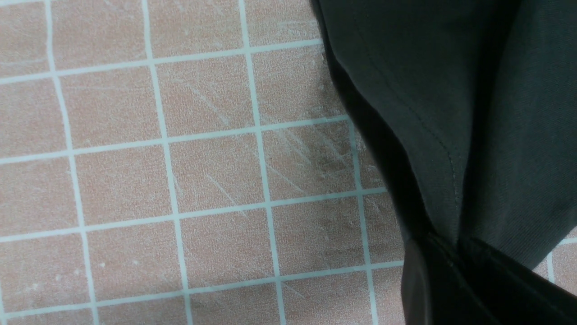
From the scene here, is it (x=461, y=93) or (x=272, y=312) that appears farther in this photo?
(x=272, y=312)

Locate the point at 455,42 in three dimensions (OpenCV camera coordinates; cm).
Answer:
(7.9, -5.9, 19.5)

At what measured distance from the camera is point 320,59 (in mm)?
210

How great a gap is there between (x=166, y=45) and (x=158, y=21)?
0.49 inches

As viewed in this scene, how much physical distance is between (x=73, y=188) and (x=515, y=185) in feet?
0.714

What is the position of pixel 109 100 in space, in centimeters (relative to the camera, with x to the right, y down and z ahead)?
(-9.2, -3.4, 21.0)

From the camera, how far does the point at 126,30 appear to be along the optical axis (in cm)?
20.8

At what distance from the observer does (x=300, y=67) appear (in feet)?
0.690

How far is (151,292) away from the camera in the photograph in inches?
8.43

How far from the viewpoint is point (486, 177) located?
0.608 feet

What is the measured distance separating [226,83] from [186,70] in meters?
0.021

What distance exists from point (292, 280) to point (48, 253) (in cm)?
12.8

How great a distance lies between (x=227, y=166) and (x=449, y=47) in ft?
0.405

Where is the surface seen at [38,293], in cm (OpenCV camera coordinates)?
(-13.1, 6.6, 21.3)

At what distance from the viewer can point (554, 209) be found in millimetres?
196

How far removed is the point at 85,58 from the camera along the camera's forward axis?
0.684 feet

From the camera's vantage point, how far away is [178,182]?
0.212 meters

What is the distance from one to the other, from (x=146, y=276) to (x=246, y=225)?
0.192ft

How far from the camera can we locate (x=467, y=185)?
187mm
